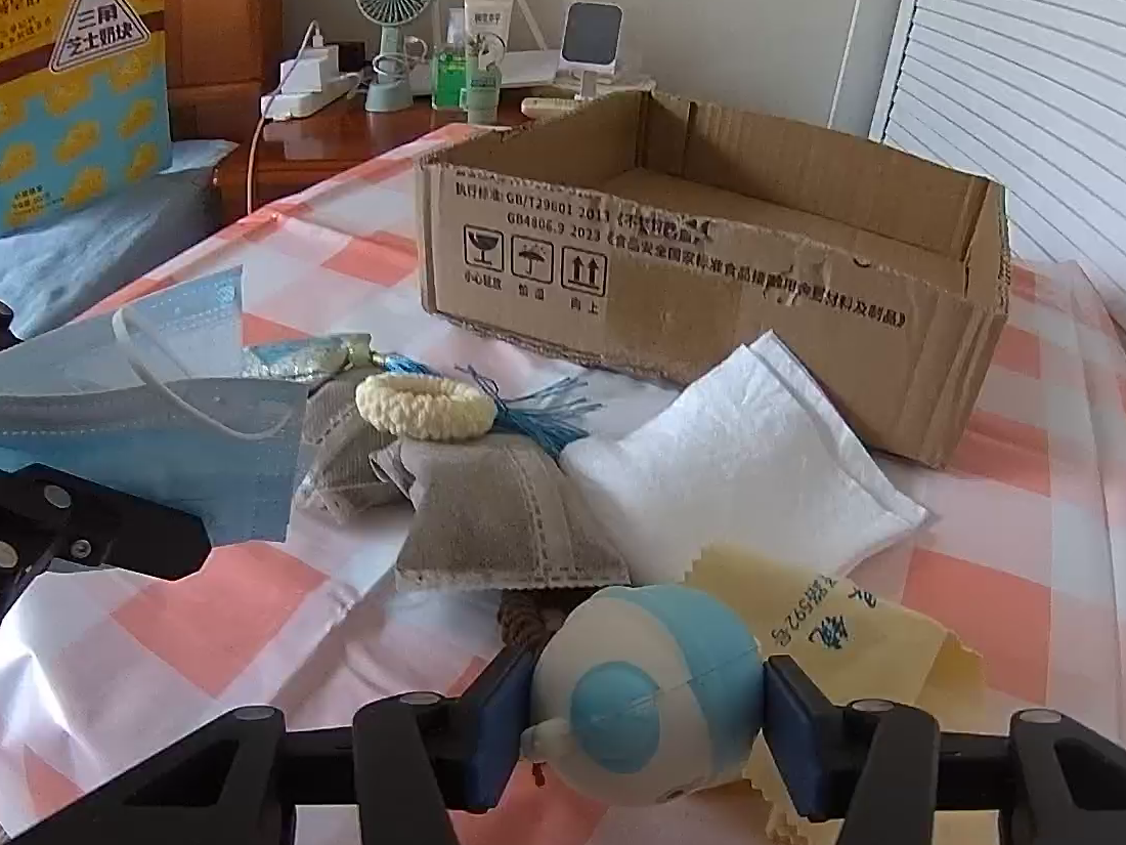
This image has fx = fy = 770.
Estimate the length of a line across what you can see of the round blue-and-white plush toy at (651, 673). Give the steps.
True span ~ 3.8 cm
Opposite edges: (629, 804), (667, 584)
Apparent span = sqrt((667 - 629)**2 + (804 - 584)**2) = 223 px
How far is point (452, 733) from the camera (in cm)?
9.4
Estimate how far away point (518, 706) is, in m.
0.117
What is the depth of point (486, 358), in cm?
33.2
